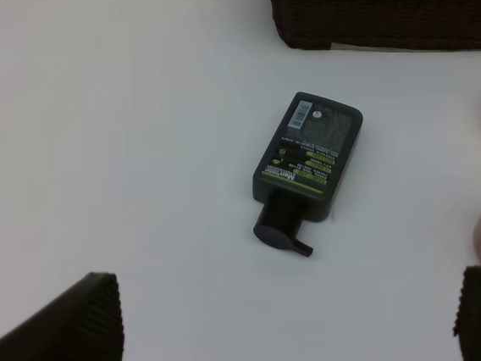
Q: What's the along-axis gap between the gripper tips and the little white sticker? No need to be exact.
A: approx. 32cm
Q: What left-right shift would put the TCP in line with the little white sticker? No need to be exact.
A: right: 2cm
